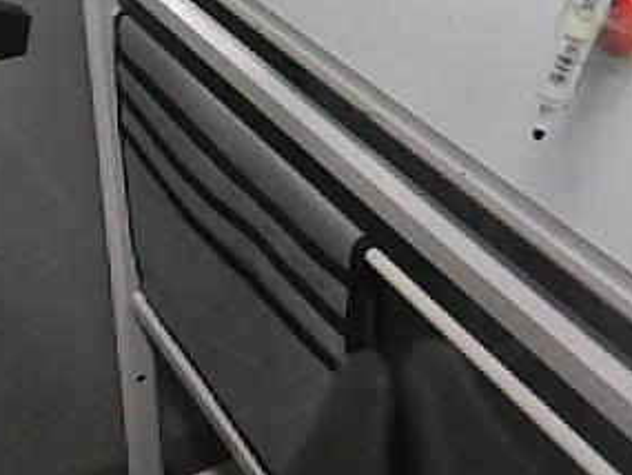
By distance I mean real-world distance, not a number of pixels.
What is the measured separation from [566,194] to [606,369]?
0.252ft

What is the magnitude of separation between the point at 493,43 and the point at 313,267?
0.265 meters

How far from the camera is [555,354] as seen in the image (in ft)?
1.596

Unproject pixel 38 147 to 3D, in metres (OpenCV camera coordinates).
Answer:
(-0.257, -0.085, 1.035)

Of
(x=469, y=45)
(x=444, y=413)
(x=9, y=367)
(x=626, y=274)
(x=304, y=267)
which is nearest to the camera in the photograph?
(x=444, y=413)

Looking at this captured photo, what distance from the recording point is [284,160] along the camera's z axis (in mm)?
713

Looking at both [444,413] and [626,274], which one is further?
[626,274]

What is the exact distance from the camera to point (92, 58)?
37.92 inches

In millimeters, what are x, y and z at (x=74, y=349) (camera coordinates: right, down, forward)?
(-254, 116, 1197)

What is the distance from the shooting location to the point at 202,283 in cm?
89.8

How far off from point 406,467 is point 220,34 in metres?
0.675

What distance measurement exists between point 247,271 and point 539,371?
12.46 inches

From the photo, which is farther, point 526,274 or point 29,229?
point 29,229

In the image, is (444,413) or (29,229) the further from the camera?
(29,229)

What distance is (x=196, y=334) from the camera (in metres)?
0.963

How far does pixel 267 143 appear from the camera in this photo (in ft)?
2.403

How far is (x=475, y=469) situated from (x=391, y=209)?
499mm

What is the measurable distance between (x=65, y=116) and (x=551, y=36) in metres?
0.679

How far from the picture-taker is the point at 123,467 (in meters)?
1.328

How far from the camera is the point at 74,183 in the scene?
3.517ft

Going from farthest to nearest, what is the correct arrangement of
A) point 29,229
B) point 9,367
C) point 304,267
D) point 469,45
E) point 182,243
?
point 9,367 → point 29,229 → point 182,243 → point 304,267 → point 469,45

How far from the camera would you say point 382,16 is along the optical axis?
54.3 centimetres

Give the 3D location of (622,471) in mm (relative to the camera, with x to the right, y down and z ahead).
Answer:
(137, 104, 489)
